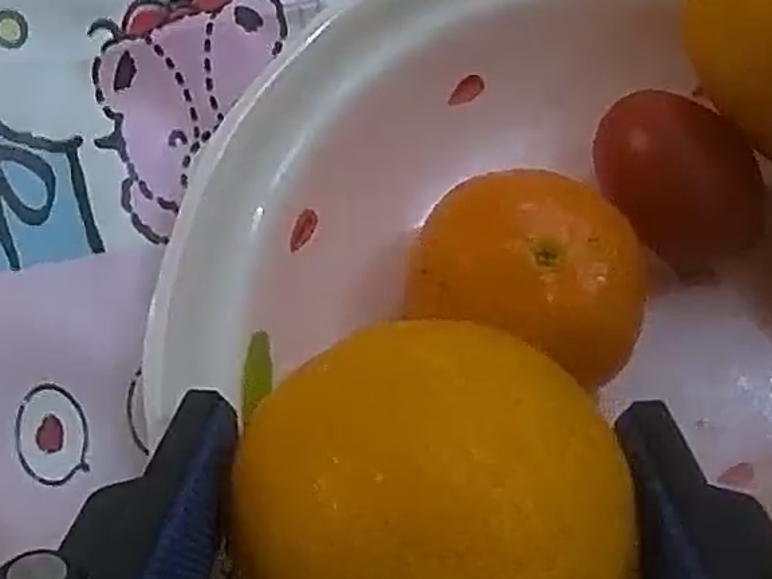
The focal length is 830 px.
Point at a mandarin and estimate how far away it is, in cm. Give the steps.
Location: (532, 270)
Edge pixels: (426, 221), (644, 309)
Apparent size = √((644 − 426)² + (309 − 221)²) = 235 px
True size ≈ 4.0 cm
Depth = focal length × true size ÷ apparent size = 830 × 4.0 ÷ 235 = 14.1 cm
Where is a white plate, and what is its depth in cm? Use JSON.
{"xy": [203, 204], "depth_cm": 14.4}
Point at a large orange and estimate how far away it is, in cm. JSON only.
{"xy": [430, 538], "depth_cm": 8.6}
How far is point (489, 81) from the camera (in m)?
0.17
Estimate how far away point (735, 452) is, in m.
0.15
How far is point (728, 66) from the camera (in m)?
0.14
